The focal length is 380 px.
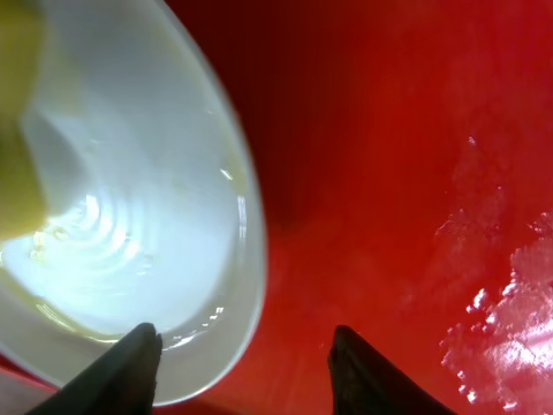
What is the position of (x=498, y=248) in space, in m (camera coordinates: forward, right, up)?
(0.106, 0.059, -0.011)

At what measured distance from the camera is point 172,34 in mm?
105

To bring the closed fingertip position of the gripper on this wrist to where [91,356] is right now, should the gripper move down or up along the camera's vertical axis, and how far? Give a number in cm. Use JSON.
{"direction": "down", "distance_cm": 3.9}

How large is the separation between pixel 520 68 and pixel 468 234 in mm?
43

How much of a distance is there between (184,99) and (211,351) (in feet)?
0.32

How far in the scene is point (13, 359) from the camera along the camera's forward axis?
0.588 feet

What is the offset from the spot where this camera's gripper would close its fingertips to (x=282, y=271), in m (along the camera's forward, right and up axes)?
(0.035, 0.011, 0.012)

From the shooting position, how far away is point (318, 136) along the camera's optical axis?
10.8 centimetres

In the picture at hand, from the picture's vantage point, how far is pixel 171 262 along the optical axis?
0.458 ft

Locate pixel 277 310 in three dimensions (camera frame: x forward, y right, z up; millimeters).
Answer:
(137, 0, -38)

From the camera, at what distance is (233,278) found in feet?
0.44

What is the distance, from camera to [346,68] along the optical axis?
0.324ft

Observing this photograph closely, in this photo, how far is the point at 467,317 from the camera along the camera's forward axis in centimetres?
11.7

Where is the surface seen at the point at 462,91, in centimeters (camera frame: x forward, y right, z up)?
(9.4, 4.4, 2.8)

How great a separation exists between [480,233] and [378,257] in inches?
1.10

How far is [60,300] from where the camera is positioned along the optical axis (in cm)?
17.1

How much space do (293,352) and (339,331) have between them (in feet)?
0.19

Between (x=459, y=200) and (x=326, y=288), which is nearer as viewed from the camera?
(x=459, y=200)

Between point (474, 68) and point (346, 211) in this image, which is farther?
point (346, 211)

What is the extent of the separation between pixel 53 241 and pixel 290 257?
106 millimetres

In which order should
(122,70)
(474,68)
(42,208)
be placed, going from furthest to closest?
(42,208) > (122,70) > (474,68)

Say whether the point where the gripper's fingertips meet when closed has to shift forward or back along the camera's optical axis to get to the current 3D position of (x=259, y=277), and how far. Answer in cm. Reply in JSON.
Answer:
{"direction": "forward", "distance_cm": 3.3}

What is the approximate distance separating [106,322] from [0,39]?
0.12m

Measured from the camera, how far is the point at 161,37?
0.348ft

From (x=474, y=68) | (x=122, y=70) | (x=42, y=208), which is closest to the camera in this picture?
(x=474, y=68)

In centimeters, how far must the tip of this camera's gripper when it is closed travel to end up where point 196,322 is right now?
6.0

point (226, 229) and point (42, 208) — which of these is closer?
point (226, 229)
